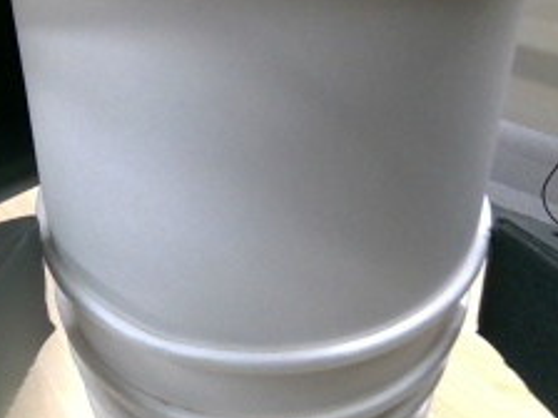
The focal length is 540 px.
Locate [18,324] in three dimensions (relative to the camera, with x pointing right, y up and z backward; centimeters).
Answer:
(-4.0, -1.8, -8.0)

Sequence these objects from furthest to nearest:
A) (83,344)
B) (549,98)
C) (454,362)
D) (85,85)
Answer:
(549,98) > (454,362) > (83,344) > (85,85)

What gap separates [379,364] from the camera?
3.01 inches

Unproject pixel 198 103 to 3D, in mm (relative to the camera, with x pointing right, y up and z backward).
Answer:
(-8, 10, -52)

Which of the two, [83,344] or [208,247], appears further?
[83,344]

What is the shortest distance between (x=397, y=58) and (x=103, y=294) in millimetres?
47

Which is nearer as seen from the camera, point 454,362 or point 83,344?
point 83,344

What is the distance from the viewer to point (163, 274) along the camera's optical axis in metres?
0.06

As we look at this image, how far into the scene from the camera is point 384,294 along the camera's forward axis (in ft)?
0.23

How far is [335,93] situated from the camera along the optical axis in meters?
0.05

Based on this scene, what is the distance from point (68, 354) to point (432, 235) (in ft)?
1.23

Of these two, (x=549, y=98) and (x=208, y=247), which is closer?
(x=208, y=247)

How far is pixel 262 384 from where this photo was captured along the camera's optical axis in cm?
7.2

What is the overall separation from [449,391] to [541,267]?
0.32m

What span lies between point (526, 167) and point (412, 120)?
1.58 m

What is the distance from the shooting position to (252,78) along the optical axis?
5.1 centimetres

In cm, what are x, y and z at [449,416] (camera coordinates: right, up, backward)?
(10.9, -13.4, -36.4)

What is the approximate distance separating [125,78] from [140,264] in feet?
0.08

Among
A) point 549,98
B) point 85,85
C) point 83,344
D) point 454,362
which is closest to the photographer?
point 85,85

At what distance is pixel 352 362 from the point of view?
7.2 cm

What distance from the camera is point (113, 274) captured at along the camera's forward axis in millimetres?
68

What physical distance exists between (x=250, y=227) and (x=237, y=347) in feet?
0.06

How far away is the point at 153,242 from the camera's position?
0.06 m
